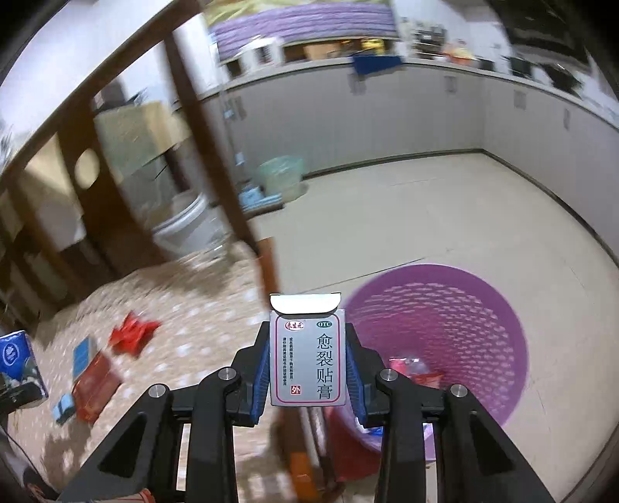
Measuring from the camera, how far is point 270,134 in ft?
4.042

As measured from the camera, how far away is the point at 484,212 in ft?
2.969

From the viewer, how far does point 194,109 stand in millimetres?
185

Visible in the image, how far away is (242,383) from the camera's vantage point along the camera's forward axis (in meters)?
0.073

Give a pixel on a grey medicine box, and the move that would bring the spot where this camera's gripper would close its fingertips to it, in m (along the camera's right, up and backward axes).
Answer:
(308, 356), offset (0.000, -0.002, 0.032)

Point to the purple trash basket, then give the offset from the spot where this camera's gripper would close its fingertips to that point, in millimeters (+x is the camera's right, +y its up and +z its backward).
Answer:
(445, 333), offset (195, -57, -152)

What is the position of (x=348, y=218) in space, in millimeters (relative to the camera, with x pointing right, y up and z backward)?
(197, 221, -1064)

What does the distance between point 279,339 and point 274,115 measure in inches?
54.96

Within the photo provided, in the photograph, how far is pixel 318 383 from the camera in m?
0.092

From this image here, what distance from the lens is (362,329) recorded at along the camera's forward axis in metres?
0.284

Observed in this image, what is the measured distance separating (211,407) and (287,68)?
145.8cm

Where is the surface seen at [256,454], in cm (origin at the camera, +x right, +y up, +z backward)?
(-3.6, -13.8, -13.2)

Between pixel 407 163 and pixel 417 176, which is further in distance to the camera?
pixel 407 163

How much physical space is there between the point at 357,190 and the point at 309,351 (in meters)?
1.253

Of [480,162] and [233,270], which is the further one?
[480,162]

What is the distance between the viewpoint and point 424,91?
3.652 feet

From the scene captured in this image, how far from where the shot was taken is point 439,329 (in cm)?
28.7

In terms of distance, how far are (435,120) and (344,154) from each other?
0.757 m

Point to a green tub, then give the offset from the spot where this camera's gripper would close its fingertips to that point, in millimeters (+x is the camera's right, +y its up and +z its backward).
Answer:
(281, 174), offset (-131, 526, -1067)

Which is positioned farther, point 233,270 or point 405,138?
point 405,138
